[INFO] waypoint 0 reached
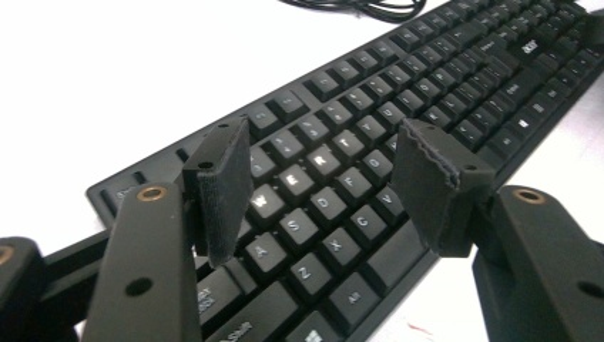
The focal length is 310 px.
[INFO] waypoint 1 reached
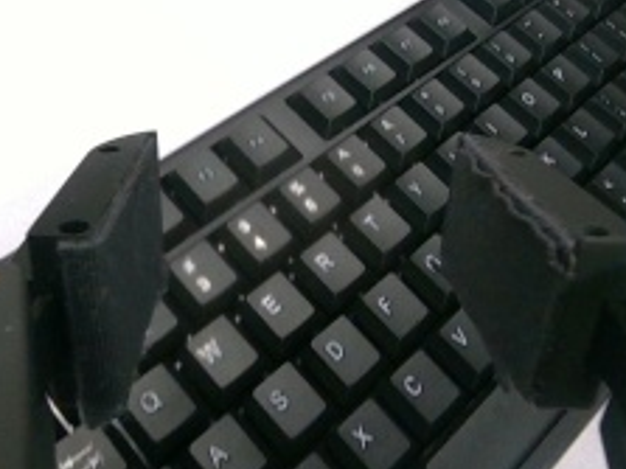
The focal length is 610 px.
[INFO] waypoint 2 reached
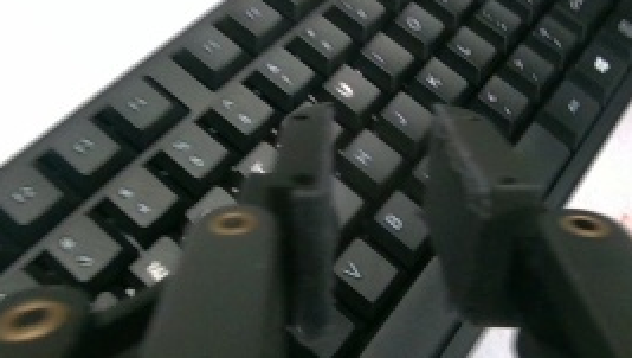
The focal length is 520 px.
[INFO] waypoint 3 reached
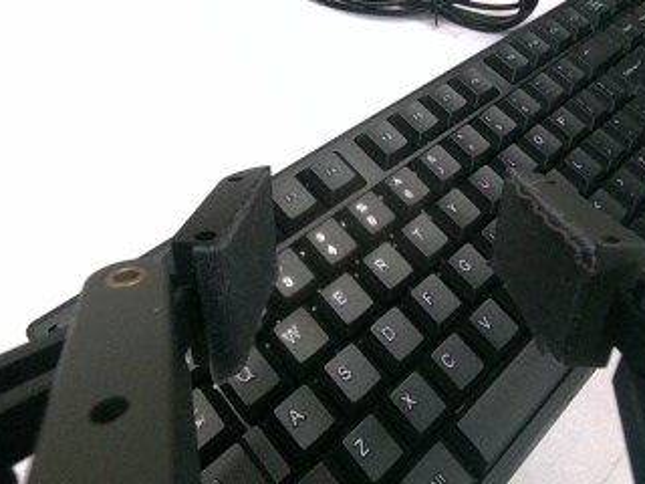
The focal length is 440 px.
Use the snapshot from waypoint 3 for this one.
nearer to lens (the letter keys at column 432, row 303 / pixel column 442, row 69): the letter keys at column 432, row 303
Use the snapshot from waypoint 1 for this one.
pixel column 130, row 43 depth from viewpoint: 21.2 centimetres
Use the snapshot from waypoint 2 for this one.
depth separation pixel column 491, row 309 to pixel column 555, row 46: 9.2 centimetres
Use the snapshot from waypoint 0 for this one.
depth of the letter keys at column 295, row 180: 15.2 centimetres
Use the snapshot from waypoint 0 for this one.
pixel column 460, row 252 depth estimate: 8.6 centimetres
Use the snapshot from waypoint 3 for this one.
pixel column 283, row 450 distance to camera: 12.4 centimetres
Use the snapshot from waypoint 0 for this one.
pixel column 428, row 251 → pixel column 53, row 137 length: 20.5 centimetres
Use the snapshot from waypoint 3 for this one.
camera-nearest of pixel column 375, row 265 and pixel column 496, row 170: pixel column 375, row 265
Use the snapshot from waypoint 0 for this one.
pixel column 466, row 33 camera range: 23.8 centimetres
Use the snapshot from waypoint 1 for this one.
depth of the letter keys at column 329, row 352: 14.9 centimetres
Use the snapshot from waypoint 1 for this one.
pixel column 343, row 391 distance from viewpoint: 14.6 centimetres
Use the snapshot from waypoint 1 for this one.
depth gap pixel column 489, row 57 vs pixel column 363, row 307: 5.3 centimetres
